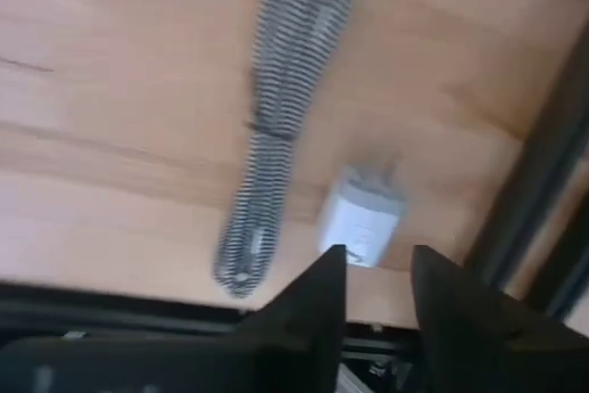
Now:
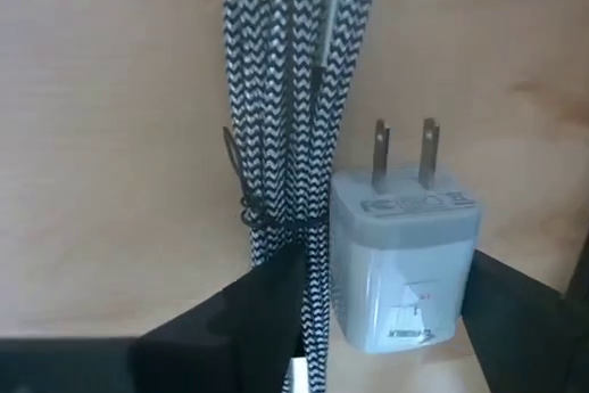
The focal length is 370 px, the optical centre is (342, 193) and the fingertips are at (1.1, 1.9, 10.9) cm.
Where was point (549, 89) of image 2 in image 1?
[469, 94]
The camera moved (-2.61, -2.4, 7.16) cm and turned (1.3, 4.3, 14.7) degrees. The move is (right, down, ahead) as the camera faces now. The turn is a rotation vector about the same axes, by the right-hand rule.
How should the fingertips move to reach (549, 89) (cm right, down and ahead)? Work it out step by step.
Same point in image 1: (469, 94)
Lens distortion: small
Without the rotation = (469, 94) rotated by (-1.3, -4.3, -14.7) degrees = (411, 80)
Parallax in x = 411 - 549 = -138 px
Pixels from centre = 411 - 342 = 69 px
Depth = (focal length × move right - pixels from centre × move ahead) / parallax = (370 × (-2.61) - 69 × 7.16) / (-138) = (-965.7 - 494.04) / (-138) = -1459.74 / (-138) = 10.6 cm
Right of the camera = (x - centre x) × depth / focal length = (549 - 342) × 10.6 / 370 = 5.9 cm
Down from the camera = (y - centre y) × depth / focal length = (89 - 193) × 10.6 / 370 = -3.0 cm
Offset = (right, down, depth) - fingertips = (5.9, -3.0, 10.6) - (1.1, 1.9, 10.9) = (4.8, -4.9, -0.3) cm
Is that point where the fingertips would close? no
